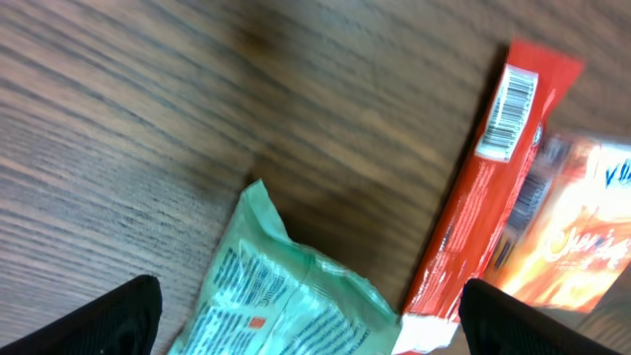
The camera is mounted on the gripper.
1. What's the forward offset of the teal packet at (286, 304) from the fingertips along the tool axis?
About 1.4 centimetres.
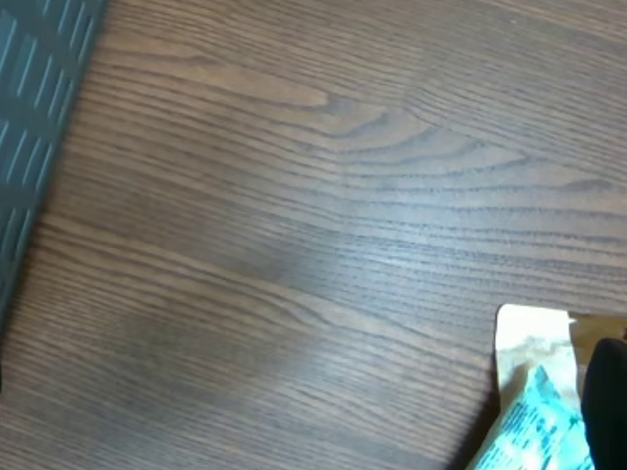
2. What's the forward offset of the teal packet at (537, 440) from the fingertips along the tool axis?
About 13.3 centimetres.
